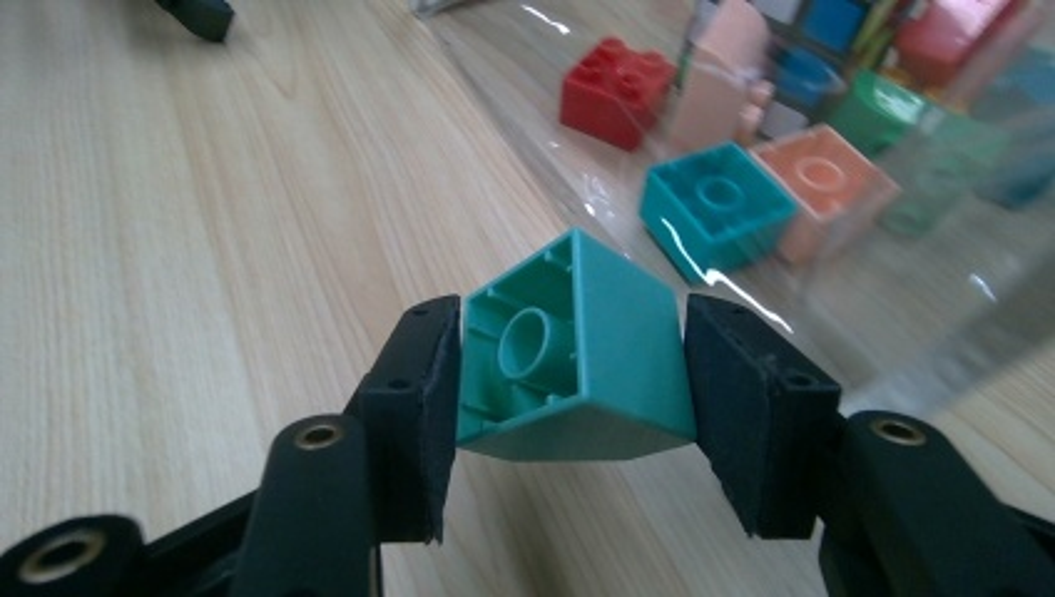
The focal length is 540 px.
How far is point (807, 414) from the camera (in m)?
0.067
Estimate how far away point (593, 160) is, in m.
0.195
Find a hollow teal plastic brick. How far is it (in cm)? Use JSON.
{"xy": [715, 205], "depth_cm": 15.5}
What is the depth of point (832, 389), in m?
0.066
